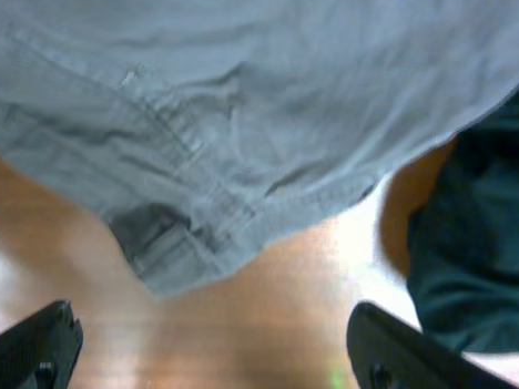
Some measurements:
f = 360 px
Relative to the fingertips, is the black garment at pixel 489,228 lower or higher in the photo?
higher
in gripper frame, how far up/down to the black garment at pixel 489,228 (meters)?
down 0.04 meters
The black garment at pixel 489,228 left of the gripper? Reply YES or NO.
NO
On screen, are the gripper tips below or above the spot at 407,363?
above
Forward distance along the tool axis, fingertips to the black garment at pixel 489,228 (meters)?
about 0.11 meters
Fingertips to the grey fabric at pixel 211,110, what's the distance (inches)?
about 7 inches
